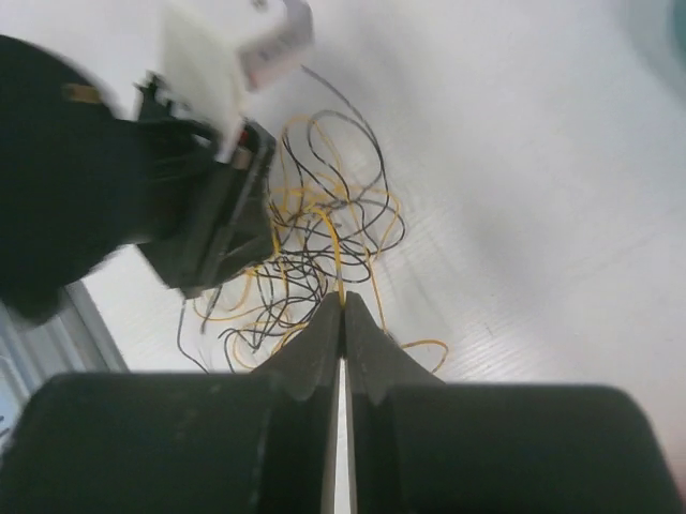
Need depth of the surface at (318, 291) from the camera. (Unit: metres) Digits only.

0.311

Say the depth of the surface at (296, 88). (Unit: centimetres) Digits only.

31.4

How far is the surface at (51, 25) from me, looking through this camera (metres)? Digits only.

0.360

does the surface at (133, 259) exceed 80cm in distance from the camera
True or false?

false

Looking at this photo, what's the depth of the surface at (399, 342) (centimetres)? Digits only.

30.0

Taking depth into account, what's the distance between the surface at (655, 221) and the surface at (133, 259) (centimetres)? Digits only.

38.5

